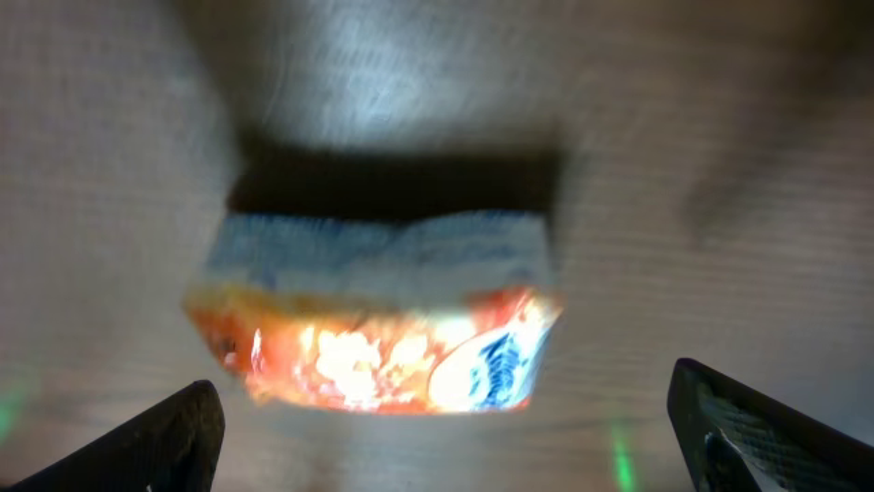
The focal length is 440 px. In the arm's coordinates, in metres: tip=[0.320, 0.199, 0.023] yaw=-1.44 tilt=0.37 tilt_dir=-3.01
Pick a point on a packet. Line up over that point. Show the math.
Packet: pixel (377, 319)
Where the gripper would land: (432, 398)
Offset right in the picture ≈ -0.010 m
Offset up in the picture ≈ 0.024 m
Picture right, in the arm's axes = (cos(yaw), sin(yaw)) = (cos(-1.44), sin(-1.44)) = (0.130, -0.991)
Picture up, in the arm's axes = (-sin(yaw), cos(yaw)) = (0.991, 0.130)
Move = offset right * picture right + offset up * picture up = -0.010 * (0.130, -0.991) + 0.024 * (0.991, 0.130) = (0.022, 0.013) m
Goal = tip + move = (0.320, 0.199) + (0.022, 0.013) = (0.342, 0.212) m
Distance to move = sqrt(0.022^2 + 0.013^2) = 0.026 m
Already lined up (within 0.02 m)? 0.026 >= 0.02, so no
